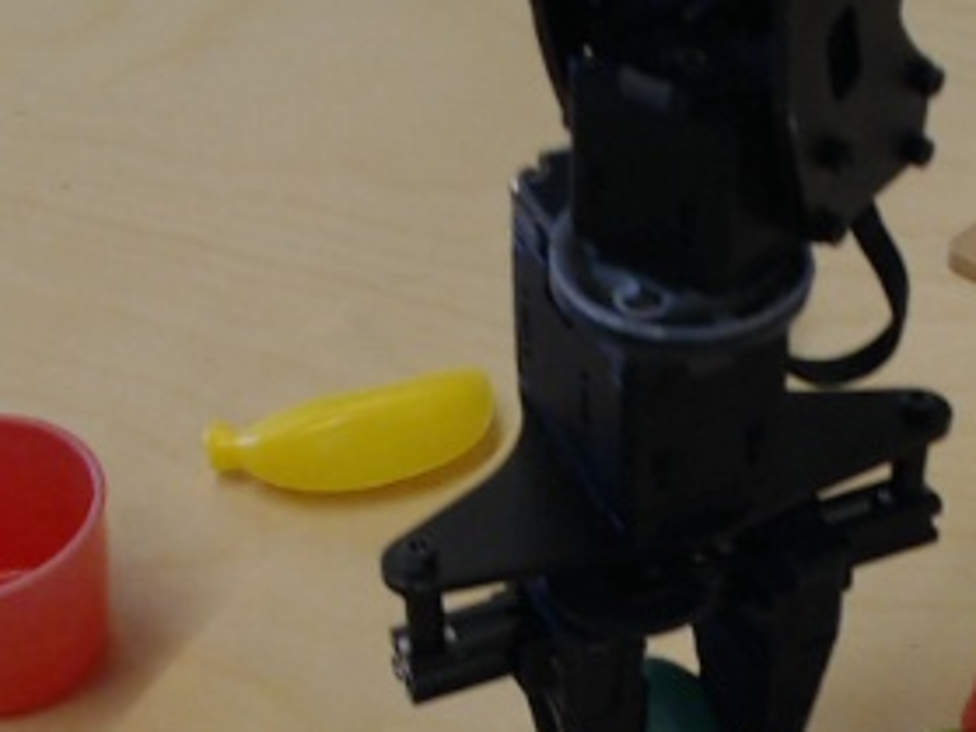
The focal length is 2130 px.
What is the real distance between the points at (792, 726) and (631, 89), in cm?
13.6
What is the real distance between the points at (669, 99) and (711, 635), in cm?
12.9
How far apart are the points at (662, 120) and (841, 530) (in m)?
0.095
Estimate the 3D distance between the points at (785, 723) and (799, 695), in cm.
0.7
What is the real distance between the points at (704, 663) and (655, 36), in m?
0.139
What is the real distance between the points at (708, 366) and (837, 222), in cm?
3.0
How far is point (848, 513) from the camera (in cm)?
37.3
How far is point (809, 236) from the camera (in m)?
0.322
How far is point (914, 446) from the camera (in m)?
0.370
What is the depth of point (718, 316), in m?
0.308
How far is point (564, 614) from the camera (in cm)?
35.0
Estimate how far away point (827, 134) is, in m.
0.293
